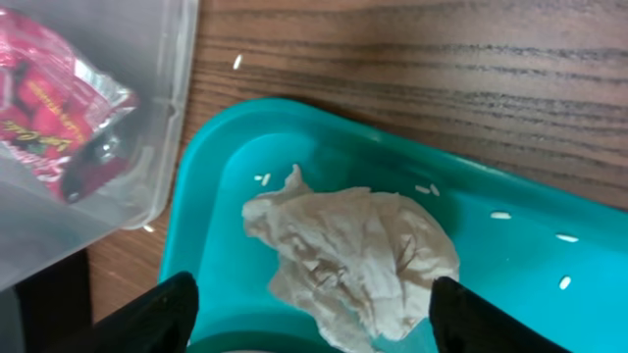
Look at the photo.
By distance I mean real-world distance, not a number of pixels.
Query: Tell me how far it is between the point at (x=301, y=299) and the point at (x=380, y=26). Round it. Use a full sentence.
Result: The actual distance between the point at (x=301, y=299) and the point at (x=380, y=26) is close to 4 inches.
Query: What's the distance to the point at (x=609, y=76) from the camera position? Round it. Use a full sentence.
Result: The distance between the lens and the point at (x=609, y=76) is 4 inches.
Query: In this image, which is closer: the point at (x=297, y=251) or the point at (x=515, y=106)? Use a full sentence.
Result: Checking the point at (x=297, y=251) against the point at (x=515, y=106), the one with less depth is the point at (x=297, y=251).
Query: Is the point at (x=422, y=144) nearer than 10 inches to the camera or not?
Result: yes
